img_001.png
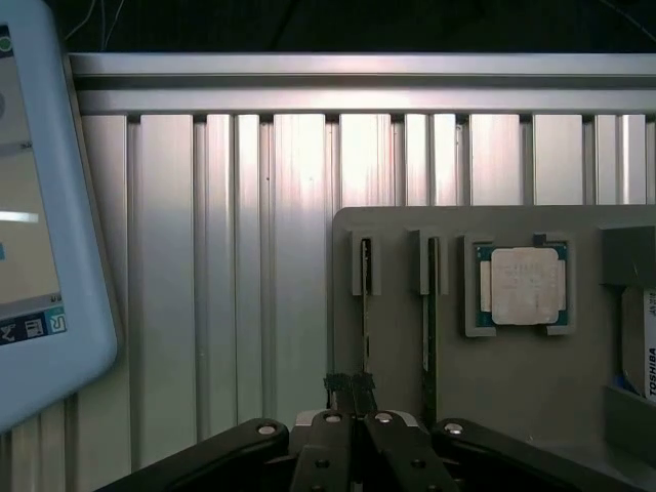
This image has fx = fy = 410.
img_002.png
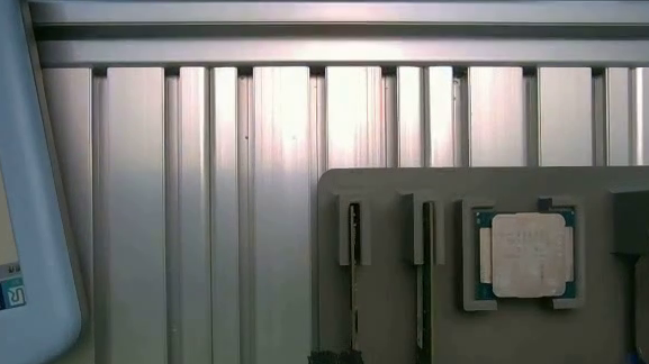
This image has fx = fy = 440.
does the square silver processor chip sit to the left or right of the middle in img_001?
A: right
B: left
A
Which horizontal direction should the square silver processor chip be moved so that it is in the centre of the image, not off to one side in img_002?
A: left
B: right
A
